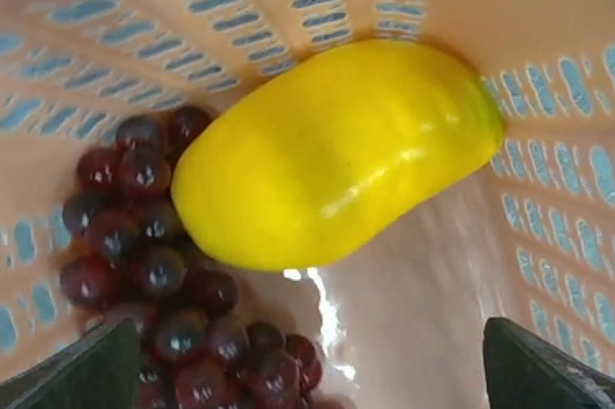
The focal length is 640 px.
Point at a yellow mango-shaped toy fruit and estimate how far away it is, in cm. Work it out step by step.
Location: (324, 155)
Opposite edges: (196, 241), (464, 65)
Apparent span = sqrt((464 - 196)^2 + (241 - 65)^2) = 321 px
True span: about 11.0 cm
Distance from the camera = focal length * true span / apparent span = 640 * 11.0 / 321 = 21.9 cm
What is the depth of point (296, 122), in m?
0.207
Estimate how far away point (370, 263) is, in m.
0.272
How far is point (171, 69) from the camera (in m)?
0.197
